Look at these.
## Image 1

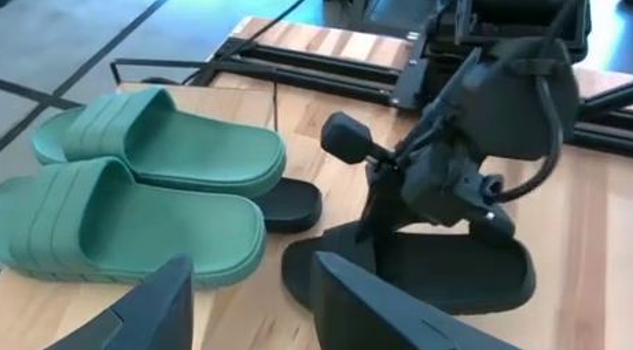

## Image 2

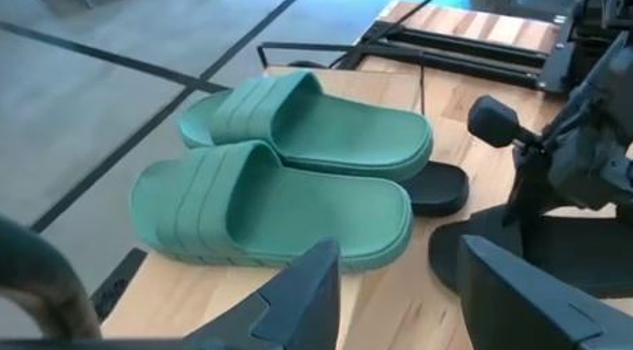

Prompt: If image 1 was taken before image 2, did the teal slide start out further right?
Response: no

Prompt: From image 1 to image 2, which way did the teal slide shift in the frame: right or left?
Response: right

